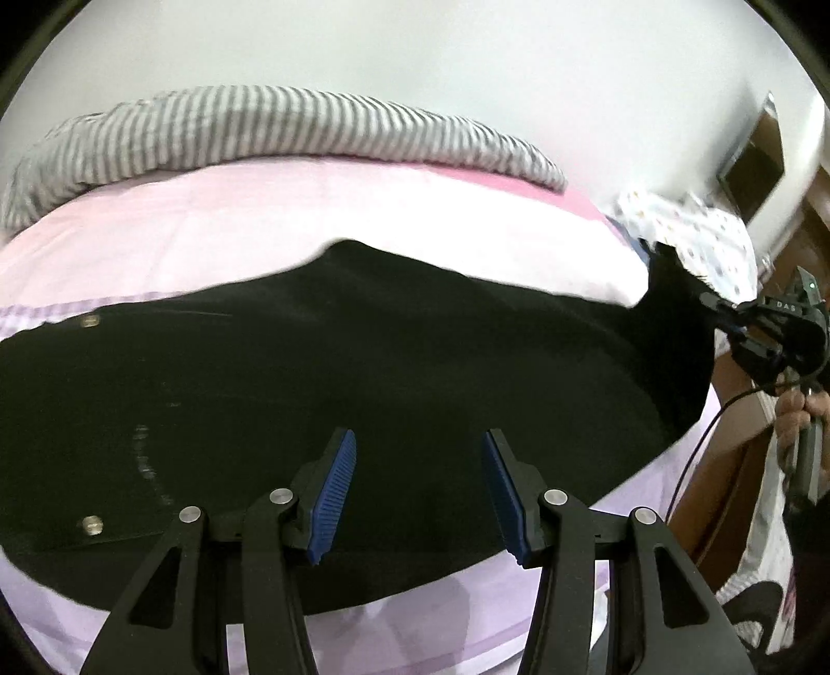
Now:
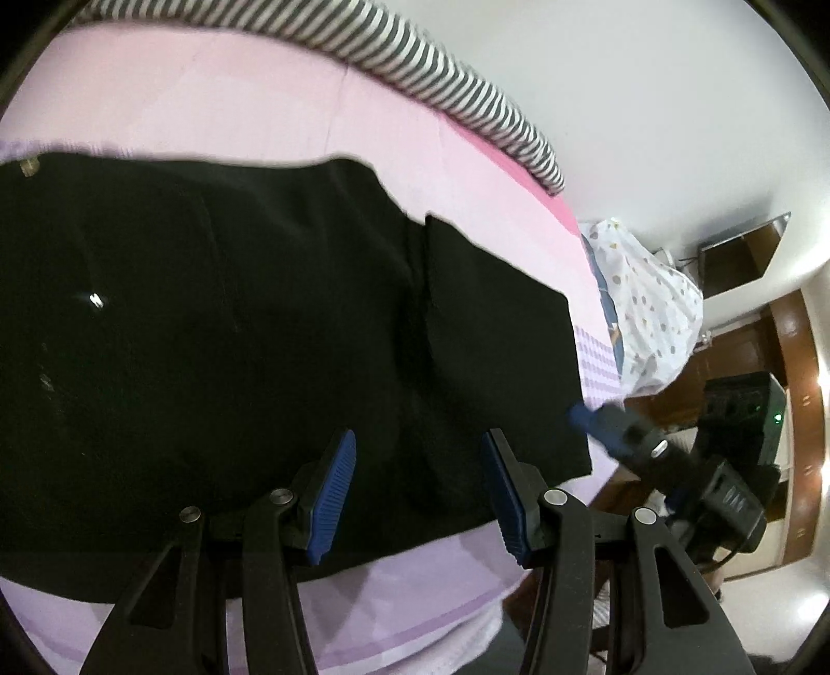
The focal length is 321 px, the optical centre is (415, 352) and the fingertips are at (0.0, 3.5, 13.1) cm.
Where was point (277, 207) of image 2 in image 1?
[291, 303]
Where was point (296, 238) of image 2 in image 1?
[312, 322]
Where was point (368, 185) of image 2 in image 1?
[364, 257]
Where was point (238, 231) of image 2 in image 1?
[263, 330]
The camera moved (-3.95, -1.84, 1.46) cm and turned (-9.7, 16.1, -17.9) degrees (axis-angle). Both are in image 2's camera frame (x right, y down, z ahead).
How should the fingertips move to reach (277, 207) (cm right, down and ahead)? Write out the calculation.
Match in image 1: (291, 303)
Lens distortion: too large to triangulate
Estimated depth ≈ 14.1 cm
Right of the camera ≈ -7.0 cm
Down from the camera ≈ -7.4 cm
Offset = (right, down, depth) - fingertips = (-7.0, -7.4, 14.1) - (0.0, 3.5, 13.1) = (-7.0, -10.9, 1.0) cm
If I closed now, would that point be between the fingertips? no
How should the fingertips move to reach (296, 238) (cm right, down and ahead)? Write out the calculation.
Match in image 1: (312, 322)
Lens distortion: too large to triangulate
Estimated depth ≈ 14.8 cm
Right of the camera ≈ -6.1 cm
Down from the camera ≈ -5.8 cm
Offset = (right, down, depth) - fingertips = (-6.1, -5.8, 14.8) - (0.0, 3.5, 13.1) = (-6.1, -9.3, 1.7) cm
If I closed now, would that point be between the fingertips? no
